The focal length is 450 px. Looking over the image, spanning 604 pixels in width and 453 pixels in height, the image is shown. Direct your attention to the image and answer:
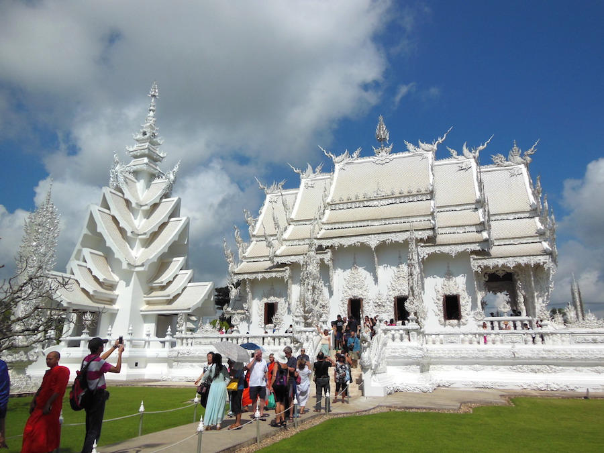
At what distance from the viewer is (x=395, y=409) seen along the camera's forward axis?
29.2 feet

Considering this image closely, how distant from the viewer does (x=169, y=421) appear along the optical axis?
7809 mm

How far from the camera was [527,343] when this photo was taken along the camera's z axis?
12297 millimetres

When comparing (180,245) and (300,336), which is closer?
(300,336)

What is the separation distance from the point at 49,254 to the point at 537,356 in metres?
15.4

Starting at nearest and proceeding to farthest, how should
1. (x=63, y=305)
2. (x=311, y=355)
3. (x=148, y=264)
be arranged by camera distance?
(x=311, y=355)
(x=63, y=305)
(x=148, y=264)

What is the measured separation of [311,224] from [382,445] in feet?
48.4

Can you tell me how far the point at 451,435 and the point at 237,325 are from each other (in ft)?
49.9

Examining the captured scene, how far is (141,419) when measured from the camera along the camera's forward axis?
6.02 metres

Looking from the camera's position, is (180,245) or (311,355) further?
(180,245)

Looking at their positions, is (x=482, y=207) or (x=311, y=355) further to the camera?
(x=482, y=207)

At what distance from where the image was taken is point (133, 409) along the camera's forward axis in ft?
30.2

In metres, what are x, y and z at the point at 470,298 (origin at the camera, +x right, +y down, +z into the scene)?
(6.53, 2.79, 17.38)

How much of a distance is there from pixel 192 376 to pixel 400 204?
437 inches

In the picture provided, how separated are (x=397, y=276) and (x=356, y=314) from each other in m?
2.38

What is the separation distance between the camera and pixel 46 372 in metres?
4.21

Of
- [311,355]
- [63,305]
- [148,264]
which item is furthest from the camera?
[148,264]

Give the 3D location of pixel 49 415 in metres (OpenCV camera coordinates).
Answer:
(-2.34, 1.75, 4.16)

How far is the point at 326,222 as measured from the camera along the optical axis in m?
20.0

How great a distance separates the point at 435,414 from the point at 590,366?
5.99 metres

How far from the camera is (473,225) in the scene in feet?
59.3

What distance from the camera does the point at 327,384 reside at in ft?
27.2

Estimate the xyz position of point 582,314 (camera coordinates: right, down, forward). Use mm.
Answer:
(18266, 5718, 29094)
